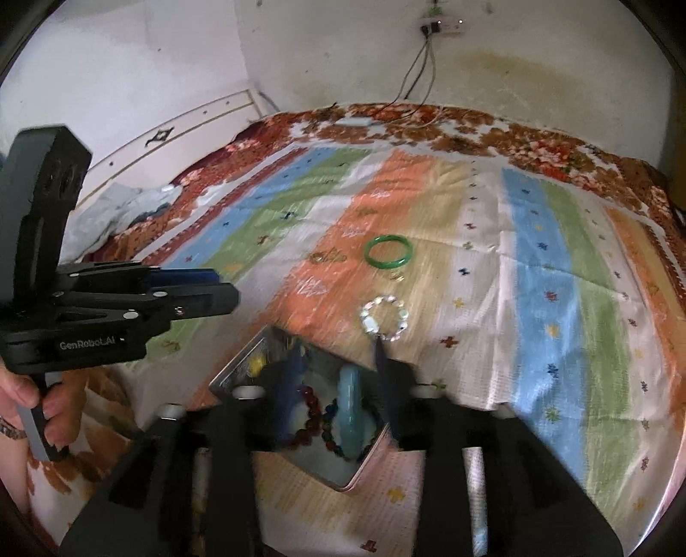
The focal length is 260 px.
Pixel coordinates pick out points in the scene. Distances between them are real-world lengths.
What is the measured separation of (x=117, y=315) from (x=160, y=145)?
1081 millimetres

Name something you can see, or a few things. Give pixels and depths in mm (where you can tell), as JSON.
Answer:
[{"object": "white headboard", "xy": [180, 133], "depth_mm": 820}, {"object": "pale blue bracelet", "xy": [349, 411]}, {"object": "tin", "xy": [240, 364], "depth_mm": 217}]

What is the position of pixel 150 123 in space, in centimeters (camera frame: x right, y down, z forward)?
(-76.1, -62.7, 69.9)

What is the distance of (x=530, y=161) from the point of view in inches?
23.59

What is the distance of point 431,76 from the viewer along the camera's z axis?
0.77 metres

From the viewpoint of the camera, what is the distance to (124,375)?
24.2 centimetres

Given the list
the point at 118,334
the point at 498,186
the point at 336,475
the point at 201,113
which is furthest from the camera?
the point at 201,113

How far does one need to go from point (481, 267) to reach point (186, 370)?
16.57 inches

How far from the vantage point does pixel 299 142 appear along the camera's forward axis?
2.852 ft

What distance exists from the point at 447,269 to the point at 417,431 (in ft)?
1.03

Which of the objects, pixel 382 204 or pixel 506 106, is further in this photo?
pixel 506 106

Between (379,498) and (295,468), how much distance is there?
0.259 ft

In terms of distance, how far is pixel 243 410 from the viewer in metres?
0.07

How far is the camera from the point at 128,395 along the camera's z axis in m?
0.23

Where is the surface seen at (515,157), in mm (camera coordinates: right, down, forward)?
(538, -382, 621)

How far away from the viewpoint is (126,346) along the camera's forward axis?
0.08 meters

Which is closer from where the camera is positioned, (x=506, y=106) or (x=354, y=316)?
(x=354, y=316)

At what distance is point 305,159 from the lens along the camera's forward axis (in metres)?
0.73
